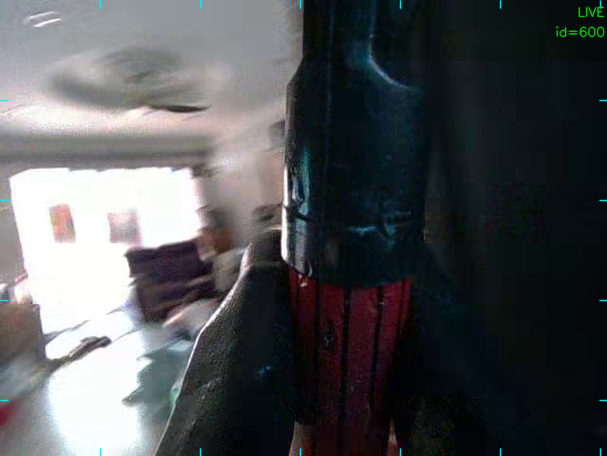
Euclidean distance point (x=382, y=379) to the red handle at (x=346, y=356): 0.8 cm.
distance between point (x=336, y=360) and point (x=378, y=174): 3.1 cm.
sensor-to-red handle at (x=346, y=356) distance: 6.3 cm.
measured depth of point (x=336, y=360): 6.4 cm.
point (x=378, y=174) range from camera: 5.6 cm.
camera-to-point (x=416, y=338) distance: 6.1 cm.
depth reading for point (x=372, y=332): 6.2 cm.
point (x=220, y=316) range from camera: 6.6 cm.
